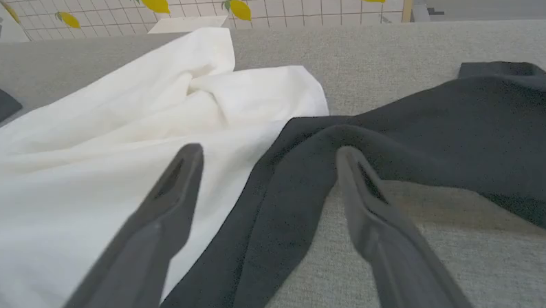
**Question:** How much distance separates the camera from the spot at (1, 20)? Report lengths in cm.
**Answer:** Its depth is about 110.2 cm.

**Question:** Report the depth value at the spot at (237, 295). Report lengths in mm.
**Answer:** It's roughly 175 mm from the lens.

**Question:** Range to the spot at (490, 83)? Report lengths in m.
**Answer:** 0.158 m.

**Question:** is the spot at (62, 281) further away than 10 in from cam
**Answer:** No

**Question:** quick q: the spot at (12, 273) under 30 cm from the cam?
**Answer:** Yes

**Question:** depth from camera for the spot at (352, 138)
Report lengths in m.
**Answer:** Somewhere near 0.170 m.

